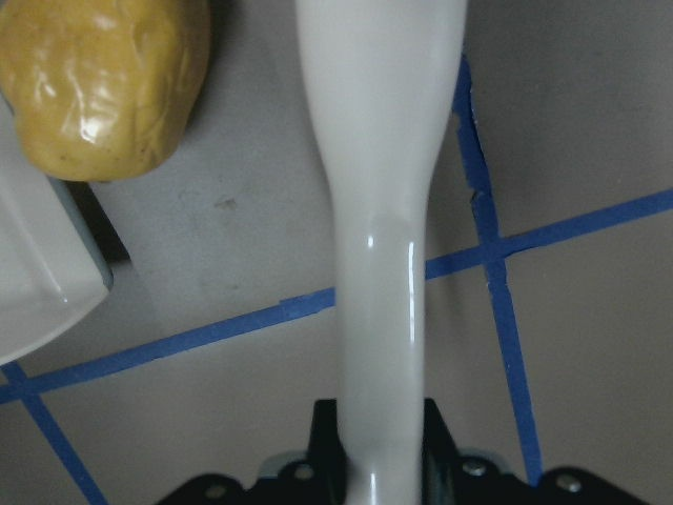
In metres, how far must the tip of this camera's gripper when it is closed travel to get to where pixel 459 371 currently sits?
0.100

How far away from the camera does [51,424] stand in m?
0.247

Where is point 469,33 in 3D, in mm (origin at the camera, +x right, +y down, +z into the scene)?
(49, -84, 190)

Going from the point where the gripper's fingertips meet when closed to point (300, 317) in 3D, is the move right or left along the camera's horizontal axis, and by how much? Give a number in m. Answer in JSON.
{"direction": "left", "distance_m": 0.031}

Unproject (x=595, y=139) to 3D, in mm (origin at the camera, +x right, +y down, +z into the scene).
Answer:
(108, -47, 207)

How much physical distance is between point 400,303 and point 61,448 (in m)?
0.230

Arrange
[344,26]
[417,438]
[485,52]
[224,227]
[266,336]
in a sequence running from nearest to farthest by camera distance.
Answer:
[344,26]
[417,438]
[485,52]
[224,227]
[266,336]

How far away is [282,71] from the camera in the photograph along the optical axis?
0.191 metres

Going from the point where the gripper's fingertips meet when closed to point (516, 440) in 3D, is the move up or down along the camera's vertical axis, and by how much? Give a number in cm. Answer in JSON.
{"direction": "down", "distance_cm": 4.5}

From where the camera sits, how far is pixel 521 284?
23.1cm

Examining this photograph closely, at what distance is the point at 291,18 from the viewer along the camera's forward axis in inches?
7.25

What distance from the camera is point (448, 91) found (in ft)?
0.359

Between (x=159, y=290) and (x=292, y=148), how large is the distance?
0.090m

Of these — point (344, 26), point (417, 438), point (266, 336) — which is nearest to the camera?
point (344, 26)

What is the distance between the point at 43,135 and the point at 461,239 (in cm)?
16.5

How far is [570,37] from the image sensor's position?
0.192m

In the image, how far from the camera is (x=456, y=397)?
25.3 centimetres

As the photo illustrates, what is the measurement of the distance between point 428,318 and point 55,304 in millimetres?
171

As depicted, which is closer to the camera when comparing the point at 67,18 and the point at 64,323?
the point at 67,18

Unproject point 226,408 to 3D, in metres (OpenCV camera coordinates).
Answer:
(-0.059, 0.081, 0.248)

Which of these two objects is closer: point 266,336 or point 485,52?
point 485,52

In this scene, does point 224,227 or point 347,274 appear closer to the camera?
point 347,274

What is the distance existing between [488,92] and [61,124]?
156 mm

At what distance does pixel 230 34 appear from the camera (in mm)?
185

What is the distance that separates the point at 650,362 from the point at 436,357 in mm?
113

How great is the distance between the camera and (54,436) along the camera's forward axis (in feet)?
0.817

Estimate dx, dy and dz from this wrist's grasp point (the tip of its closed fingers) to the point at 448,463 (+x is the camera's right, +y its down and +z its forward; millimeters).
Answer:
(15, -8, -41)
